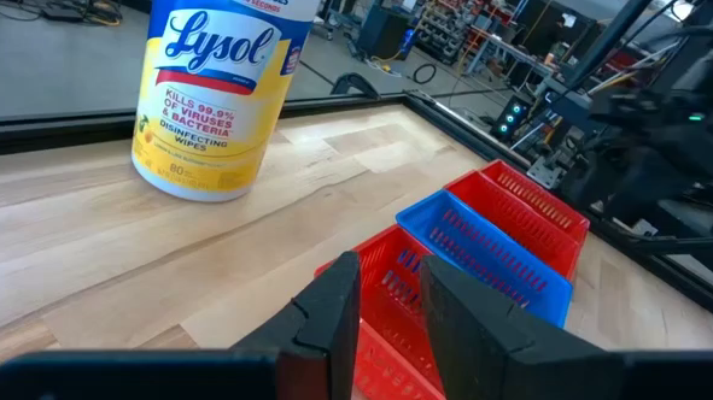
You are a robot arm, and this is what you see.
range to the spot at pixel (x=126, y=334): 9 in.
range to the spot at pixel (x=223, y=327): 10 in.
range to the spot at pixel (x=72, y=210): 11 in.
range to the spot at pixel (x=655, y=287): 26 in.
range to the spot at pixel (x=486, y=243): 16 in.
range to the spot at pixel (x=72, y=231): 11 in.
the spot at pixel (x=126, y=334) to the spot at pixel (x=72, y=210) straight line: 5 in.
